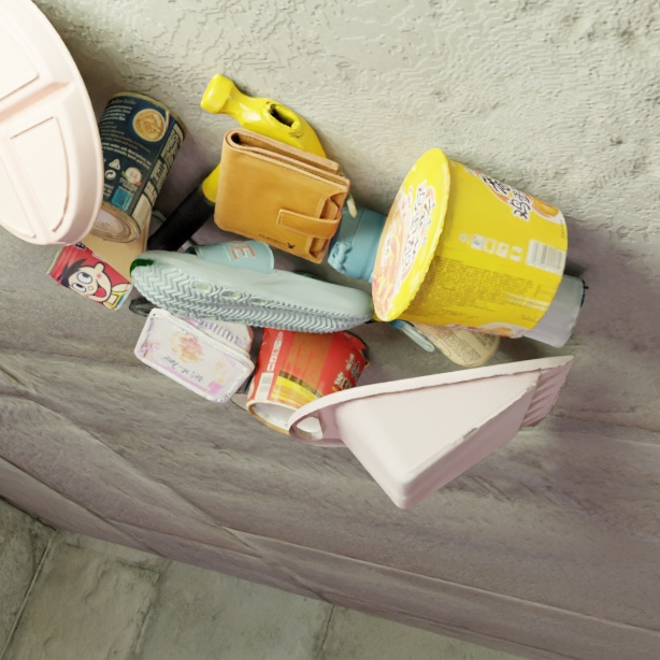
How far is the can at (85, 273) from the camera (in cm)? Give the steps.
Endpoints: (56, 256), (127, 298)
Physical size ≈ 9.6 cm
Size in the image = √((127 - 56)² + (298 - 256)²) = 82 px
Focal length ≈ 990 px
Distance = focal length · physical size / size in the image = 990 · 9.6 / 82 = 115.9 cm
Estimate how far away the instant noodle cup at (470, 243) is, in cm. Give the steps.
Endpoints: (379, 243), (568, 243)
Physical size ≈ 14.7 cm
Size in the image = 568 - 379 = 189 px
Distance = focal length · physical size / size in the image = 990 · 14.7 / 189 = 77.0 cm
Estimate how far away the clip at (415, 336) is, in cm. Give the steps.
Endpoints: (394, 320), (435, 350)
Physical size ≈ 5.3 cm
Size in the image = √((435 - 394)² + (350 - 320)²) = 51 px
Distance = focal length · physical size / size in the image = 990 · 5.3 / 51 = 102.9 cm
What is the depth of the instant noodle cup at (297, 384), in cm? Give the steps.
Endpoints: (249, 383), (357, 383)
Physical size ≈ 12.8 cm
Size in the image = 357 - 249 = 108 px
Distance = focal length · physical size / size in the image = 990 · 12.8 / 108 = 117.3 cm
